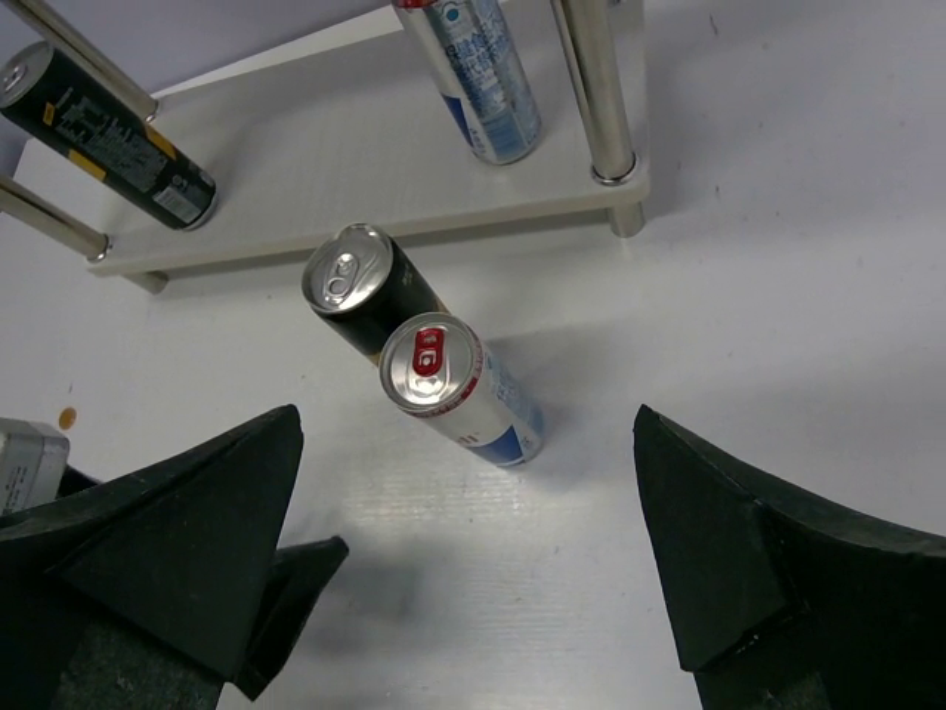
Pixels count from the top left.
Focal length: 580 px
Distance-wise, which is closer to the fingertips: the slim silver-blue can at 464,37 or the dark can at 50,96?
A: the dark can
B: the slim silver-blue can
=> B
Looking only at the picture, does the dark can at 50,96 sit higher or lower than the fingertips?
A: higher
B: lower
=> A
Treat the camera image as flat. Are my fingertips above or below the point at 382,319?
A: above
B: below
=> B
